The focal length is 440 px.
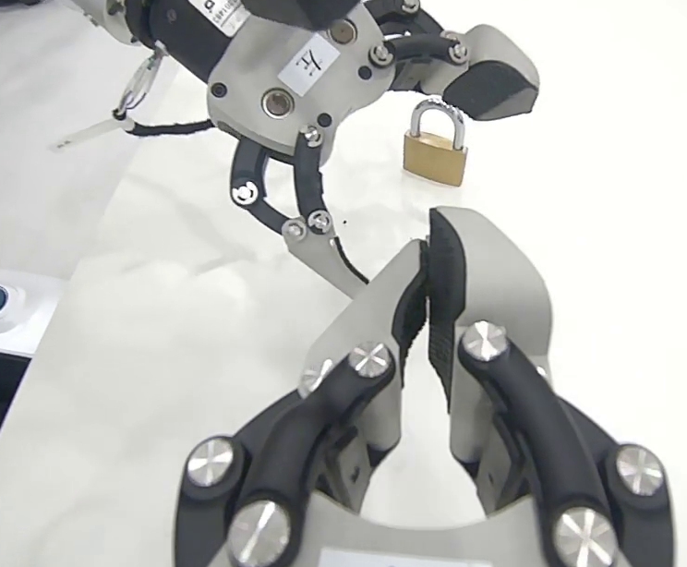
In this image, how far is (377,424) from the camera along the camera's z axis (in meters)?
0.09

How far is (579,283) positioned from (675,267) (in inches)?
2.65

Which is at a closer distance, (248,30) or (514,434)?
(514,434)

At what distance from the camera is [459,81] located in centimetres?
18.7

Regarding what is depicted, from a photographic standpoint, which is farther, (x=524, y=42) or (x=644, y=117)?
(x=524, y=42)

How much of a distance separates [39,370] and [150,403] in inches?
2.70

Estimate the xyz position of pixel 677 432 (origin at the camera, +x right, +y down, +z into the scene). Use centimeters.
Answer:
(16.8, 7.6, 20.5)

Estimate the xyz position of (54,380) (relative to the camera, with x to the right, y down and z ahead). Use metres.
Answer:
(-0.149, 0.050, 0.251)

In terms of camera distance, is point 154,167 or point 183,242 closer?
point 183,242

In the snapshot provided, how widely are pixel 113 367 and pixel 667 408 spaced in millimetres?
291

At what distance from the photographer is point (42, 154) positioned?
1352 millimetres

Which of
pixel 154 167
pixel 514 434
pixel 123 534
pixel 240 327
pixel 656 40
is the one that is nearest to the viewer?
pixel 514 434

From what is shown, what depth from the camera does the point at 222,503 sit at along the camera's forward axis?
0.243 ft

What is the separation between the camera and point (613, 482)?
66 mm

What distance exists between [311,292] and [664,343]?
204 millimetres

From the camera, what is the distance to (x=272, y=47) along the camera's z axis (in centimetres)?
15.9

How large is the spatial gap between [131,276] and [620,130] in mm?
375

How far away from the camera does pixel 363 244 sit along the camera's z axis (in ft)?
0.92

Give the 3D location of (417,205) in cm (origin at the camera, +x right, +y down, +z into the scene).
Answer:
(5.4, -5.4, 29.4)

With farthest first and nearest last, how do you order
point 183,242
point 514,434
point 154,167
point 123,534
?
point 154,167 > point 183,242 > point 123,534 > point 514,434

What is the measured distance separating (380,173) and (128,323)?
0.612 feet

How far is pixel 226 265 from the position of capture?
0.924ft

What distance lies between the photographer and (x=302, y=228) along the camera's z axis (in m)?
0.18
